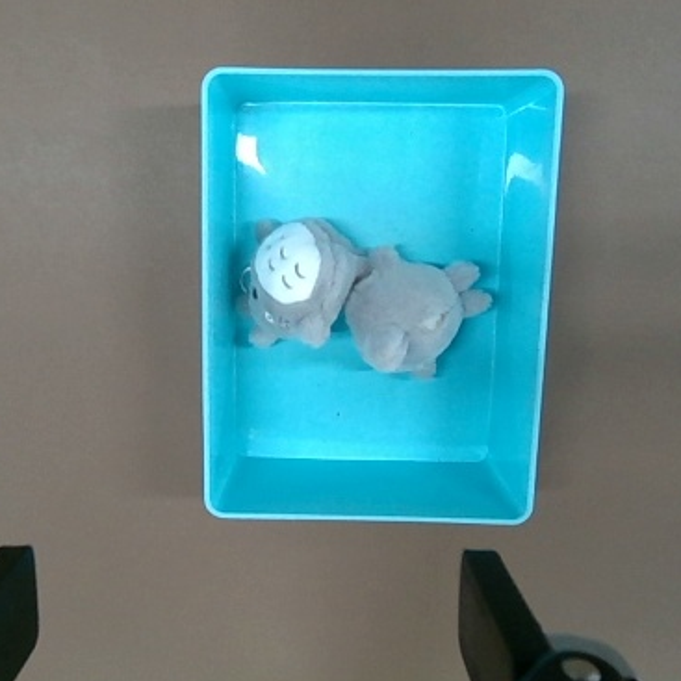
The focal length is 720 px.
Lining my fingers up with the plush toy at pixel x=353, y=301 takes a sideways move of 5.6 cm to the right.
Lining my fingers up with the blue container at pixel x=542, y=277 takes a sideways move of 18.5 cm to the right.
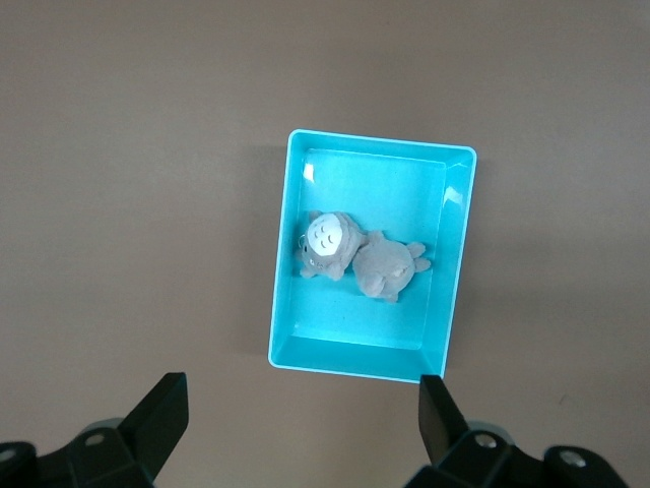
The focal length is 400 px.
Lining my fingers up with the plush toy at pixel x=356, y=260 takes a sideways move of 5.1 cm to the right.
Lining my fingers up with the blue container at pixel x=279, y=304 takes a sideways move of 5.9 cm to the left.
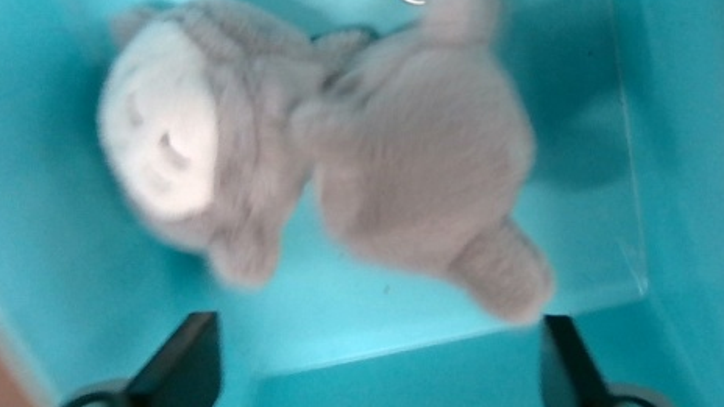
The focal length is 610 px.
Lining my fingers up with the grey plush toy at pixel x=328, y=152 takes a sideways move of 1.9 cm to the left.
